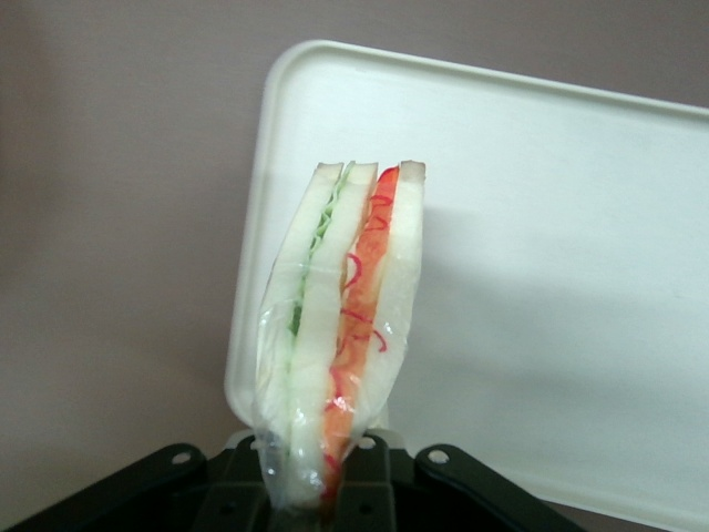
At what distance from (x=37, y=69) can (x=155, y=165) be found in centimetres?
10.4

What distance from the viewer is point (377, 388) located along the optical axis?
12.3 cm

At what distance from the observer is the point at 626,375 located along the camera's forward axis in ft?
0.940

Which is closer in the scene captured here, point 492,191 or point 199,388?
point 492,191

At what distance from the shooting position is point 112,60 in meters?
0.289

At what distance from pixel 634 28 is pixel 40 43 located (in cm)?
38.1

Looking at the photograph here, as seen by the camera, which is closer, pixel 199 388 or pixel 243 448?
pixel 243 448

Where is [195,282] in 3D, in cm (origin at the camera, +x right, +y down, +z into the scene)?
(-11.8, 0.8, 31.2)

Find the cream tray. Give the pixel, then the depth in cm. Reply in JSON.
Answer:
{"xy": [532, 278], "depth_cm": 28.2}

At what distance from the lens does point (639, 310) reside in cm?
27.8

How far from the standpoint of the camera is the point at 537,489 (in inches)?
12.15

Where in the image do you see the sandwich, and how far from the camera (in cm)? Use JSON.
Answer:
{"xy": [338, 334], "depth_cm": 12.7}

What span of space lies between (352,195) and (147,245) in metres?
0.203

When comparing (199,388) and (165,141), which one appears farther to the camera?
(199,388)

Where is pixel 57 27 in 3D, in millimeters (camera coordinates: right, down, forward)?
(-203, -165, 289)

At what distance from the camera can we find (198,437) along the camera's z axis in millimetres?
336

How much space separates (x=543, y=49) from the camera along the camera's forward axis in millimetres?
257

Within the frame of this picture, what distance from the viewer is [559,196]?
0.888ft

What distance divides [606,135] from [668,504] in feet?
0.845
